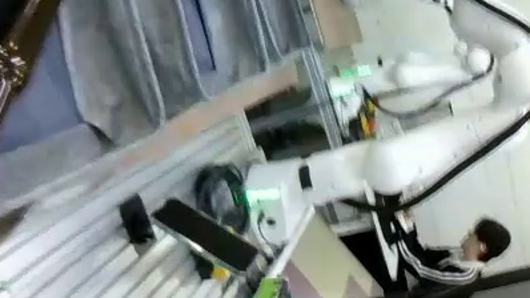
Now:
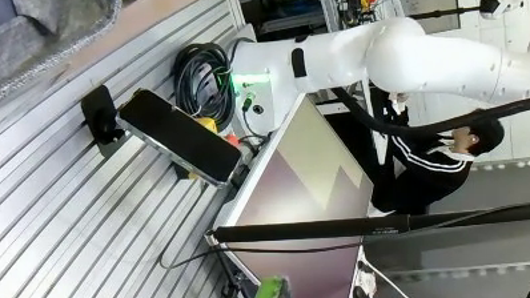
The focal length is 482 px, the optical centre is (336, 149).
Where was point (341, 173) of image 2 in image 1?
[351, 281]
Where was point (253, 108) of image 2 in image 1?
[266, 220]
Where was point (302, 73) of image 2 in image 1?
[308, 185]
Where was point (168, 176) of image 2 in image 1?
[193, 278]
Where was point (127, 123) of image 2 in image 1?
[160, 222]
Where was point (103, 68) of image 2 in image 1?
[137, 181]
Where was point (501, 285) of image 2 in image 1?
out of view
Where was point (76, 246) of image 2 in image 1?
out of view
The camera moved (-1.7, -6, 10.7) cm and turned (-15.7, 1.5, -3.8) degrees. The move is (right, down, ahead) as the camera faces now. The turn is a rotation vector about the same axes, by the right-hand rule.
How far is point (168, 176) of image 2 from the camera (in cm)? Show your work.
Match in image 1: (193, 278)
Lens distortion: too large to triangulate
Estimated depth ~ 74.1 cm
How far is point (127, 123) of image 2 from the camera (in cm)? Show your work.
Match in image 1: (160, 222)
Lens distortion: too large to triangulate
Estimated depth ~ 54.8 cm
